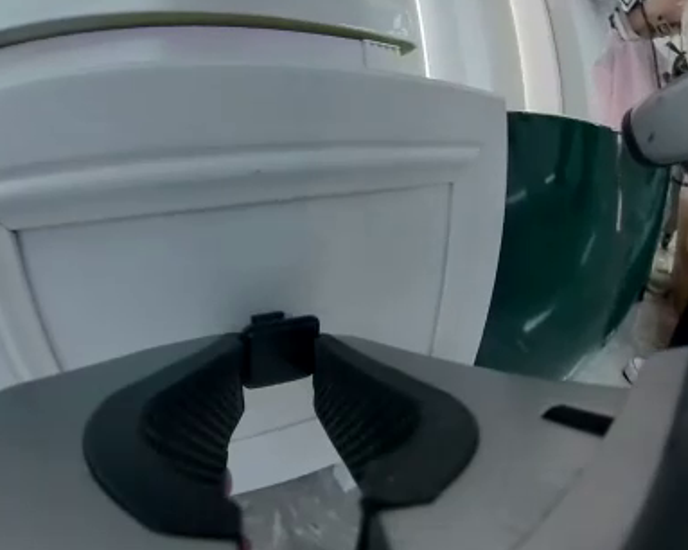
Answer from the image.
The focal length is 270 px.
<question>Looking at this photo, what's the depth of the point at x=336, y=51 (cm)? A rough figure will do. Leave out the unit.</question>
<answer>20</answer>
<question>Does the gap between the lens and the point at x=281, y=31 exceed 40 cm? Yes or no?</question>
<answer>no</answer>
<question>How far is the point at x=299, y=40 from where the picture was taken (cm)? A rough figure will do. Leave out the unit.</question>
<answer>18</answer>
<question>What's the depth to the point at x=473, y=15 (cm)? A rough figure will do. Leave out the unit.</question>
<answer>87</answer>
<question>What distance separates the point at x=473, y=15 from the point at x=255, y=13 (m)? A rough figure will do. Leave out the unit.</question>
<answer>1.36</answer>
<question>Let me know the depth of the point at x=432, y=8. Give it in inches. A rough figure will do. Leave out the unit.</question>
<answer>33</answer>
